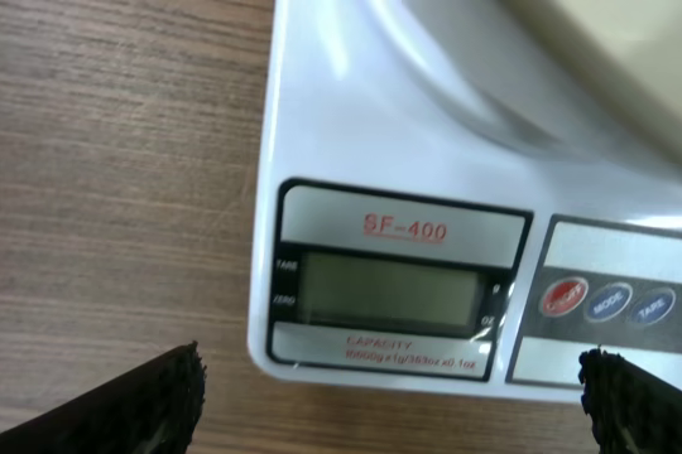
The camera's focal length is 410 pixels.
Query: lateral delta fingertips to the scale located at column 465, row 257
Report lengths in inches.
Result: 0.7 inches right
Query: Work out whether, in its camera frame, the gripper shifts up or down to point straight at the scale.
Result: up
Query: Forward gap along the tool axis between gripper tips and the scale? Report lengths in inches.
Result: around 1.1 inches
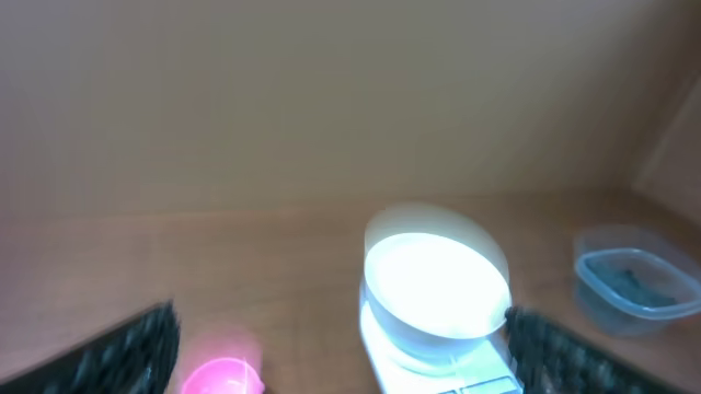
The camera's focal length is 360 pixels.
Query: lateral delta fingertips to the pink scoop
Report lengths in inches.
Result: 5.2 inches left
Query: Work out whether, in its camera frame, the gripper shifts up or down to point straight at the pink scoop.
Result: down
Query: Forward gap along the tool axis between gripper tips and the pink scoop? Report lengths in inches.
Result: around 7.1 inches
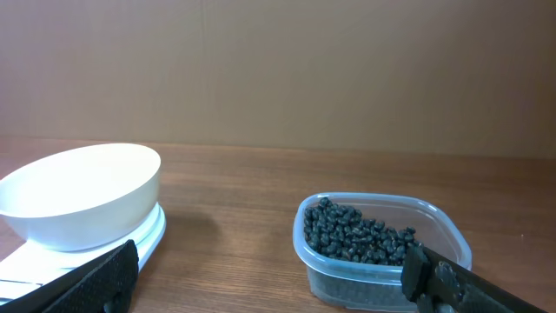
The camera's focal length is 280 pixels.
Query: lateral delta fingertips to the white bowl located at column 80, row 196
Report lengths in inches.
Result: 10.3 inches left
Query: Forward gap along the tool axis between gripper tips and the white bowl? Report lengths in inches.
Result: around 9.6 inches
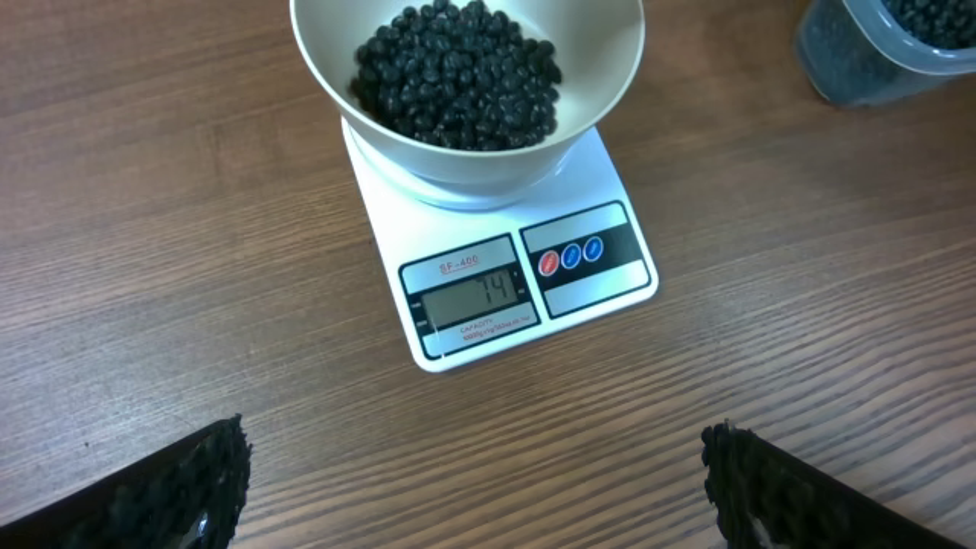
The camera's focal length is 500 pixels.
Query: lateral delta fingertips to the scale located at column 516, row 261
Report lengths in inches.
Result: 0.6 inches right
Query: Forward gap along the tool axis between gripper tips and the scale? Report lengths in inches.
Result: around 7.5 inches
